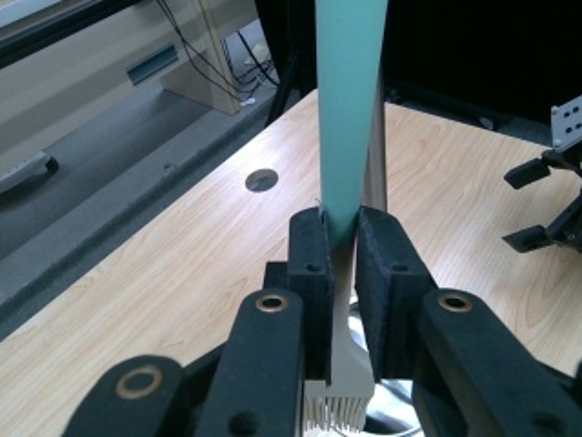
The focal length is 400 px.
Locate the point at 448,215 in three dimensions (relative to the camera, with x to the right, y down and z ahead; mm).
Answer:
(191, -3, 473)

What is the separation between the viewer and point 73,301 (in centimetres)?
49.4

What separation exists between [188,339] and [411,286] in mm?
396

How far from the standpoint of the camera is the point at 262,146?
0.635m

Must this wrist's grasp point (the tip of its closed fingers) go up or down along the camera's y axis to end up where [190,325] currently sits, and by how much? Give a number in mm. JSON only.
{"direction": "down", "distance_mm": 111}

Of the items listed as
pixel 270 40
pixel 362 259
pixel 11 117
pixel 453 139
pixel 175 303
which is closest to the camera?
pixel 362 259

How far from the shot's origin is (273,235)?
503 mm

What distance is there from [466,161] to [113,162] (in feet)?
5.268

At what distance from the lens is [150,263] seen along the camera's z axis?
51.3cm

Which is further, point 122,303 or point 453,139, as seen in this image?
point 453,139

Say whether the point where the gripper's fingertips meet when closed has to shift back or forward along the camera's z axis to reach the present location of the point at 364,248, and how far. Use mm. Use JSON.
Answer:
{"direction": "back", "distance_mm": 21}

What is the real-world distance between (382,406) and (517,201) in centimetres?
29.4

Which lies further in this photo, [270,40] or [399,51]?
[270,40]

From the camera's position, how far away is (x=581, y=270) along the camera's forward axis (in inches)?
15.52

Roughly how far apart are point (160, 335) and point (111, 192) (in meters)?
1.340

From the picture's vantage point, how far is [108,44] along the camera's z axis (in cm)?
132.6

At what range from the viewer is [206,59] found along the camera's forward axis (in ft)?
5.398

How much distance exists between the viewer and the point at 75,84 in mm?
1306

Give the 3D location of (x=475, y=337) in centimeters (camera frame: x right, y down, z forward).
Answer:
(2.8, 1.8, 5.9)

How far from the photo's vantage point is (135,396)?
5.2 cm

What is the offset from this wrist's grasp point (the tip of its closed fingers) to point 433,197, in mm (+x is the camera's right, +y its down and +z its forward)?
(169, -34, 383)

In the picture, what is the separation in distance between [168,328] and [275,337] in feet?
1.367

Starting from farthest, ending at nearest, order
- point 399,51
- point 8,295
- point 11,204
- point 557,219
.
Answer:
point 11,204 → point 8,295 → point 399,51 → point 557,219

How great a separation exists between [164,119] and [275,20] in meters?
0.756

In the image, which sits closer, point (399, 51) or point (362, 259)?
point (362, 259)

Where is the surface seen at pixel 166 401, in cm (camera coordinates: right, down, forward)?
(-1.6, 2.4, 5.1)

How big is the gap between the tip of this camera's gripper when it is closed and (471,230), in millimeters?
393
